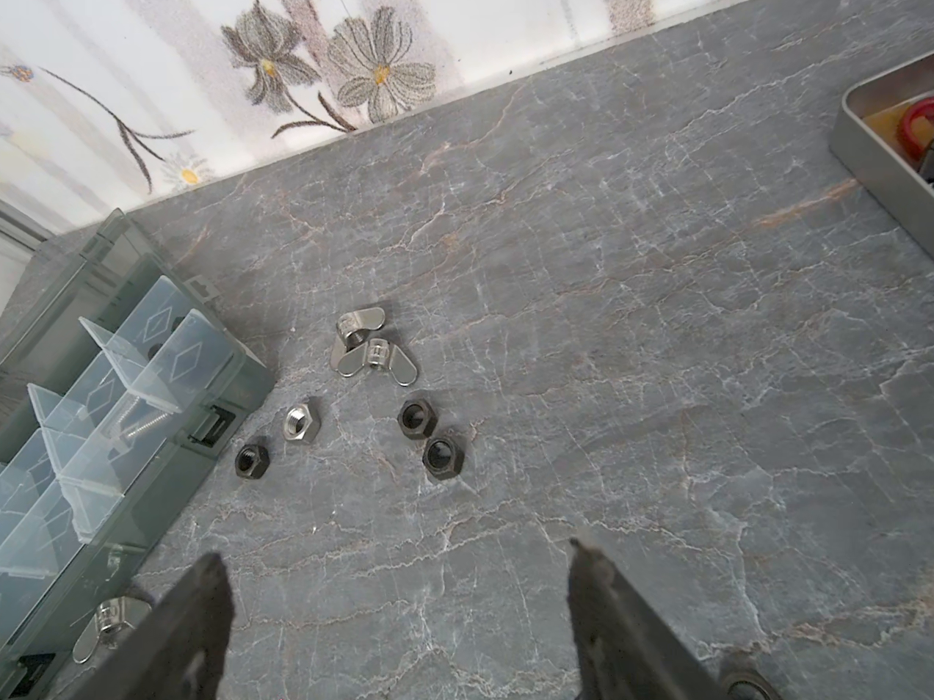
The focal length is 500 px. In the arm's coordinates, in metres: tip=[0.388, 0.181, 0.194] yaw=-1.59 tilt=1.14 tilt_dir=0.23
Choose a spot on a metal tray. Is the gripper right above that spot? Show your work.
Metal tray: at (863, 133)
Spot straight below the gripper: (582, 631)
Error right in the picture ≈ 0.181 m
Error up in the picture ≈ 0.187 m
Picture right, in the arm's axes = (cos(yaw), sin(yaw)) = (cos(-1.59), sin(-1.59)) = (-0.019, -1.000)
Picture up, in the arm's axes = (-sin(yaw), cos(yaw)) = (1.000, -0.019)
Move = error right × picture right + error up × picture up = 0.181 × (-0.019, -1.000) + 0.187 × (1.000, -0.019) = (0.184, -0.185) m
New position = tip + move = (0.388, 0.181) + (0.184, -0.185) = (0.572, -0.004) m
Distance to move = √(0.184² + (-0.185)²) = 0.261 m
Lined up (within 0.02 m)? 0.261 ≥ 0.02, so no
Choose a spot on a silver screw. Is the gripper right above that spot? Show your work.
Silver screw: at (140, 425)
Spot straight below the gripper: (582, 631)
Error right in the picture ≈ -0.295 m
Error up in the picture ≈ 0.133 m
Picture right, in the arm's axes = (cos(yaw), sin(yaw)) = (cos(-1.59), sin(-1.59)) = (-0.019, -1.000)
Picture up, in the arm's axes = (-sin(yaw), cos(yaw)) = (1.000, -0.019)
Move = error right × picture right + error up × picture up = -0.295 × (-0.019, -1.000) + 0.133 × (1.000, -0.019) = (0.139, 0.292) m
New position = tip + move = (0.388, 0.181) + (0.139, 0.292) = (0.527, 0.473) m
Distance to move = √(0.139² + 0.292²) = 0.323 m
Lined up (within 0.02 m)? 0.323 ≥ 0.02, so no
